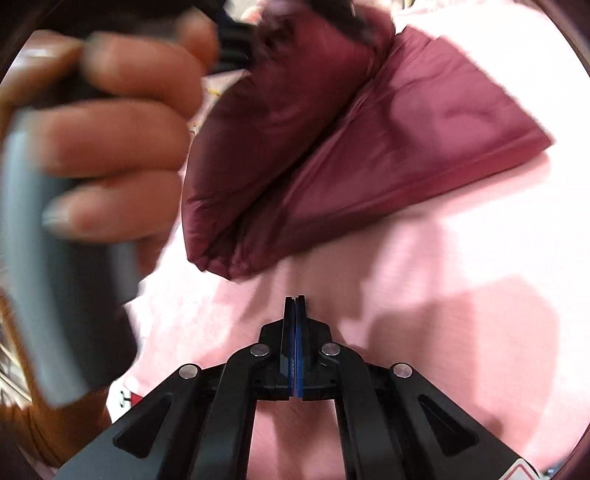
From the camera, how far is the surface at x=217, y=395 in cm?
about 5.3 cm
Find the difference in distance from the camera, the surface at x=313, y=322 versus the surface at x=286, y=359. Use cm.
about 2.1 cm
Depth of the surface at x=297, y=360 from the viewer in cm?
about 7.6 cm
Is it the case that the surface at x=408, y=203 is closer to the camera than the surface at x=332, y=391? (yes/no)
no
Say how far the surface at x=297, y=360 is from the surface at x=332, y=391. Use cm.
about 1.7 cm
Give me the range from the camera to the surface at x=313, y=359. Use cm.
about 7.6 cm
